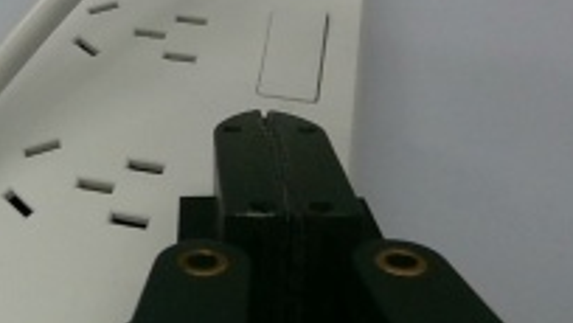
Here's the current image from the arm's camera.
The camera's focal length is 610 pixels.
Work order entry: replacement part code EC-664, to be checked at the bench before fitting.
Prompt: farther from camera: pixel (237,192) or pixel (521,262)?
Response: pixel (521,262)

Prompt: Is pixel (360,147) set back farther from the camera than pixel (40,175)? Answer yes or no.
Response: Yes

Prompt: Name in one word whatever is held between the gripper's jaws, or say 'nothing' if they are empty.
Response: Nothing

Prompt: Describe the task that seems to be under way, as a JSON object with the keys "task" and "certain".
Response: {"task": "moving the closed gripper over or towards a white panel with slots", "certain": false}

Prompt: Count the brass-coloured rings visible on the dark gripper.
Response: Two rings

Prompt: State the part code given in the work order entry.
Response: The part code is EC-664.

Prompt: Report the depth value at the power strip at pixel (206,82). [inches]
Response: 5.5

